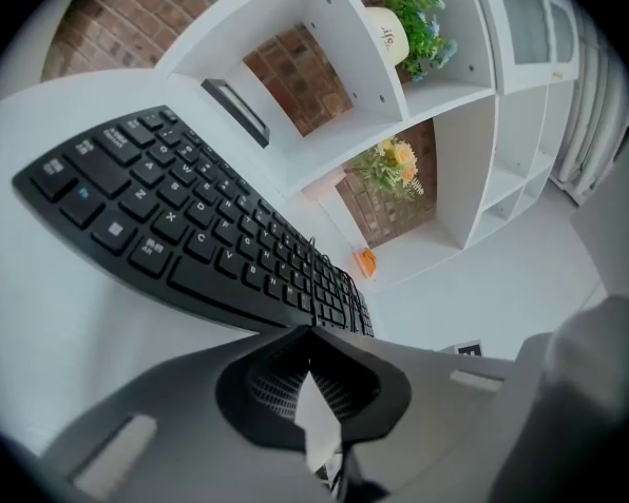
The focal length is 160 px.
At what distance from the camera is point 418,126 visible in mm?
447

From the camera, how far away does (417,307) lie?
671mm

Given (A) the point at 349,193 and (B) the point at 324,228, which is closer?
(B) the point at 324,228

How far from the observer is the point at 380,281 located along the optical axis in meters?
0.810

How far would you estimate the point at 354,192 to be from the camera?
672mm

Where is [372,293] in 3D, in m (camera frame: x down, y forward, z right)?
(0.226, 0.808, 0.307)

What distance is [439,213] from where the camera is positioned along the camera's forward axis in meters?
0.712

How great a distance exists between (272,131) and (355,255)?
609 millimetres

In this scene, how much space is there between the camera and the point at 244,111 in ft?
0.723

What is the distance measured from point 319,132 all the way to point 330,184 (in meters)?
0.136

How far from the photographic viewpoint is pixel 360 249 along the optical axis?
786mm

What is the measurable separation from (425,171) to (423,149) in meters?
0.125

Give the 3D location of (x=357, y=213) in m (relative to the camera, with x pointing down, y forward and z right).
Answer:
(-0.193, 0.780, 0.217)

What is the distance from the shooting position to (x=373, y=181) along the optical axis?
1.152 ft

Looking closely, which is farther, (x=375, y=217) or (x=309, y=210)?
(x=375, y=217)

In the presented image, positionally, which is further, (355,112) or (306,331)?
(355,112)

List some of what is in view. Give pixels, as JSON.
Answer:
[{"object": "keyboard", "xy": [184, 230]}]

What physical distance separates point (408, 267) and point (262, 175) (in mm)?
806
